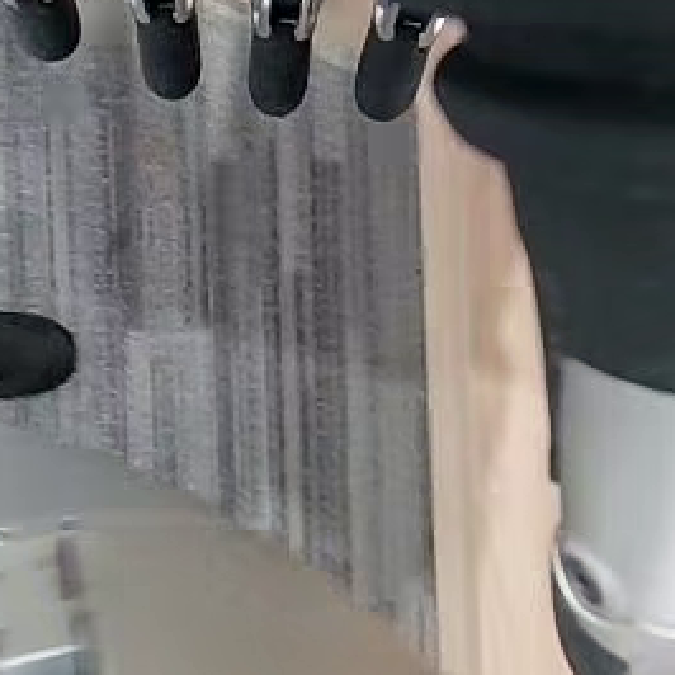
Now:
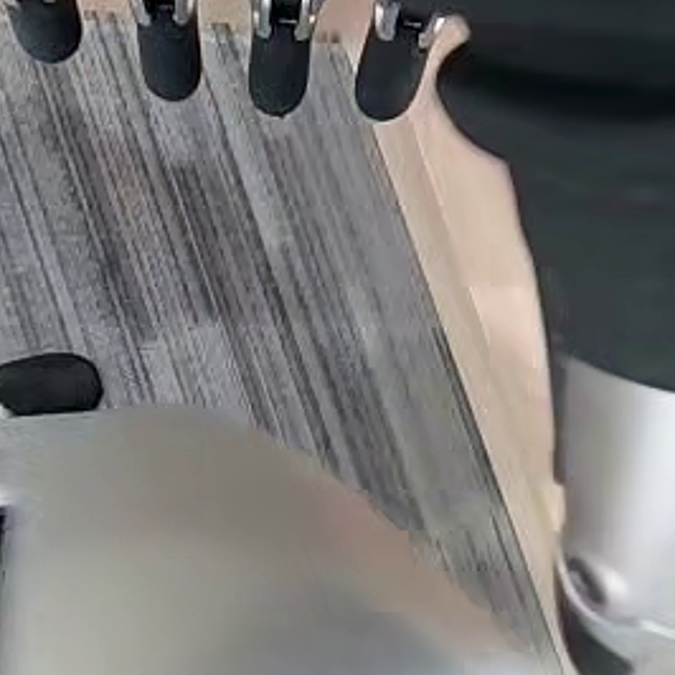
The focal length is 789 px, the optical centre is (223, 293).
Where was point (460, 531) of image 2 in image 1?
[383, 604]
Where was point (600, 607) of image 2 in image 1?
on the gripper
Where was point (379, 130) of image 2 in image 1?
[427, 183]
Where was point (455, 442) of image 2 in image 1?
[405, 516]
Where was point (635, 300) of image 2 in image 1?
on the gripper
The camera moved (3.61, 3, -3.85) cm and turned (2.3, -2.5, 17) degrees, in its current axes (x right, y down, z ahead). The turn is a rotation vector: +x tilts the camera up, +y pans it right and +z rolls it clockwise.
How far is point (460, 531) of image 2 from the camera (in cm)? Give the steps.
Match in image 1: (383, 604)
Lens distortion: small
Without the rotation = (383, 604) rotated by (-2.3, 2.5, -17) degrees = (513, 577)
Parallax in x = 513 − 460 = 53 px
Pixels from centre = 513 − 223 = 290 px
Depth = (focal length × move right − pixels from centre × move ahead) ÷ parallax = (789 × 3.61 − 290 × (-3.85)) ÷ 53 = (2848.29 − (-1116.5)) ÷ 53 = 3964.79 ÷ 53 = 74.8 cm
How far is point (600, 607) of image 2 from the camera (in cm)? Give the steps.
Match in image 1: it moves with the camera, so can't triangulate
Depth by eye ≈ 8.9 cm
